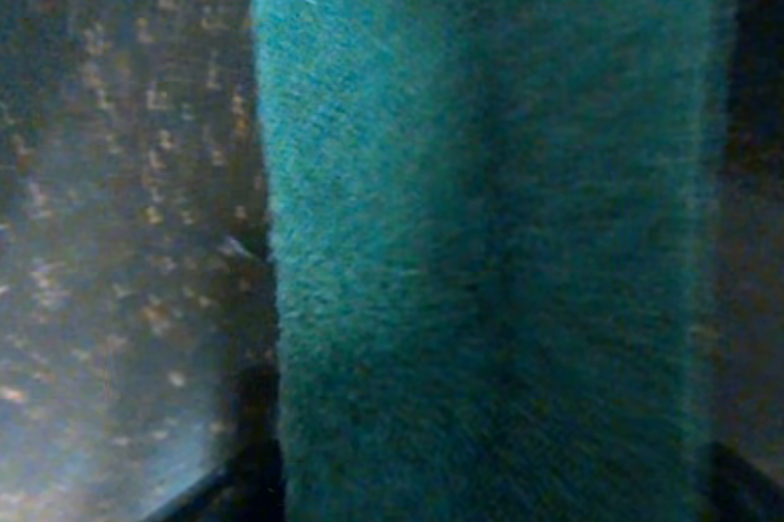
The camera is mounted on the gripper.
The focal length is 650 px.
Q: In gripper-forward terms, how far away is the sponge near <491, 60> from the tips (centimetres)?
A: 0.7
